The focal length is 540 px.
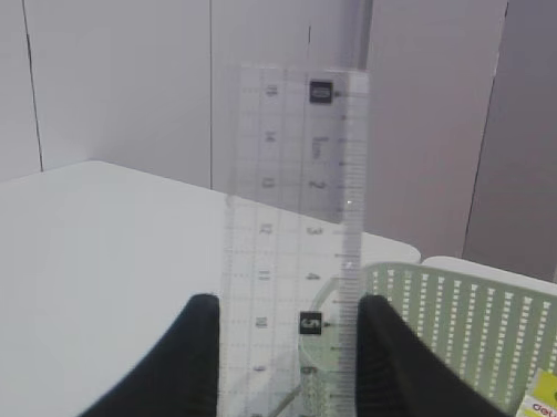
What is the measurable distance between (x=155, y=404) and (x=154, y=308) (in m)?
0.440

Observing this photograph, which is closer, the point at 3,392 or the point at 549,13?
the point at 3,392

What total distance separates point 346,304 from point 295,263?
0.045ft

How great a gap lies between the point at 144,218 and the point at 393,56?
1.184 meters

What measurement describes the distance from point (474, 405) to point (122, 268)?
53.0cm

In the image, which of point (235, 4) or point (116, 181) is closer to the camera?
point (116, 181)

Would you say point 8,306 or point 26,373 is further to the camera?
point 8,306

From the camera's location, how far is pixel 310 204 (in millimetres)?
116

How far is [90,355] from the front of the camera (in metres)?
0.435

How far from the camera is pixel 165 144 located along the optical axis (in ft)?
3.518

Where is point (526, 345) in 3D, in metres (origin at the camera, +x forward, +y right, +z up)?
(0.376, 0.168, -0.093)

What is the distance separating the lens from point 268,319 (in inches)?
4.59

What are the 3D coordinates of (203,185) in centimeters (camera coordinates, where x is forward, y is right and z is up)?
(120.5, -16.7, 5.2)

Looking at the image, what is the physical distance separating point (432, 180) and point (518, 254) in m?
0.340

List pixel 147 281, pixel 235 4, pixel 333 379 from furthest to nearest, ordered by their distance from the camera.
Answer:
pixel 235 4 > pixel 147 281 > pixel 333 379

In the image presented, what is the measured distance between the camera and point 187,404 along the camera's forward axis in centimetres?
8.5

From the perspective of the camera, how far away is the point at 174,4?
989 millimetres

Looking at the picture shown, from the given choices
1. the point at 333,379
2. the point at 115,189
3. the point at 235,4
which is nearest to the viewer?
the point at 333,379

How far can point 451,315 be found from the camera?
0.396 metres

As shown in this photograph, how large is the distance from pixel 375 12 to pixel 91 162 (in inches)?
41.44

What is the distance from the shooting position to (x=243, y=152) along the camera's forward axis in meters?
0.115

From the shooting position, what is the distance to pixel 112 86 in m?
0.928

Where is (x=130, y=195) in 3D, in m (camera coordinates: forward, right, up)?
(0.776, -0.211, 0.019)
